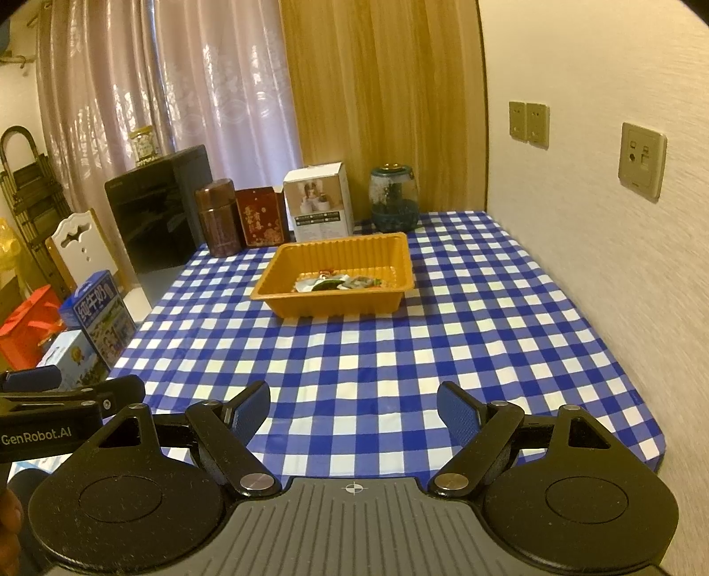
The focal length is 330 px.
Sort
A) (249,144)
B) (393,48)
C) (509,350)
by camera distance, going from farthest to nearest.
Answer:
(249,144) > (393,48) > (509,350)

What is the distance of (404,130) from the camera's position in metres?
0.78

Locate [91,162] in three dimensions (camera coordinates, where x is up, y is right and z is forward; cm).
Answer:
(91.6, -166.6, 146.3)

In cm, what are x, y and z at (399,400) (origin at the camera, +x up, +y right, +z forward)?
(-12.0, 5.9, 41.4)

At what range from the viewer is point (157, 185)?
893 millimetres

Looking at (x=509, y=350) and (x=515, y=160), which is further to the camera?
(x=515, y=160)

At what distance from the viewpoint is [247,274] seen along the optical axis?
2.459ft

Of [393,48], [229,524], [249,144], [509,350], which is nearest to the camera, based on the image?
[229,524]

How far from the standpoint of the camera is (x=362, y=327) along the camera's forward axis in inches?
21.55

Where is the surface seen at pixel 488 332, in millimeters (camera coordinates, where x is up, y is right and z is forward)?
(-41, 213, 495)

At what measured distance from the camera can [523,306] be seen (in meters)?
0.54

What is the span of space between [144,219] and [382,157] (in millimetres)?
819

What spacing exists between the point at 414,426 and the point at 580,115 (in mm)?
549

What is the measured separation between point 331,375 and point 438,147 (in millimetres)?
679

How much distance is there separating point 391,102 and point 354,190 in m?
0.27

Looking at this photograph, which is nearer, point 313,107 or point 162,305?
point 162,305

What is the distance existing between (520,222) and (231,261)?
72.9 centimetres

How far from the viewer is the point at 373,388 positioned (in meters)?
0.44

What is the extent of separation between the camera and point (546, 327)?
0.48m

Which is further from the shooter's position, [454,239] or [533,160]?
[454,239]

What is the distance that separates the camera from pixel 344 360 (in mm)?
491

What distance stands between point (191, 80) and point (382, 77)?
1294mm

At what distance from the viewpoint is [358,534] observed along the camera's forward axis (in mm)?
44
